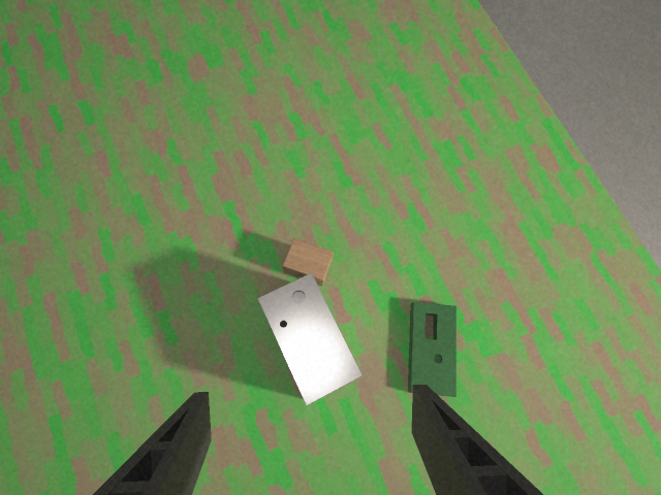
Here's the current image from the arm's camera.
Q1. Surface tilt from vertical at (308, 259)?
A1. About 90°

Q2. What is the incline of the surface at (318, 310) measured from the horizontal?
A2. About 0°

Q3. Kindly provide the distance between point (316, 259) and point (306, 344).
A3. About 9.1cm

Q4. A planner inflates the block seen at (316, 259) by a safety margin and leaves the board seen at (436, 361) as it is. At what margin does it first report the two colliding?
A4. About 9.1cm

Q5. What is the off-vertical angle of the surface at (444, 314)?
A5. About 90°

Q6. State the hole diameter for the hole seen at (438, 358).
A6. About 0.9cm

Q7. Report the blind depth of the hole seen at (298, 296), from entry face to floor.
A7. About 0.7cm

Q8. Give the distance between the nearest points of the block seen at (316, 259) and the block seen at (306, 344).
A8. About 0.6cm

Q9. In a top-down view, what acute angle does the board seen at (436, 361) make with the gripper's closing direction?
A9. About 83°

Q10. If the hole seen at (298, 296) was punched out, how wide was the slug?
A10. About 1.1cm

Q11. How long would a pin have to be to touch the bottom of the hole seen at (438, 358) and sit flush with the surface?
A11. About 0.3cm

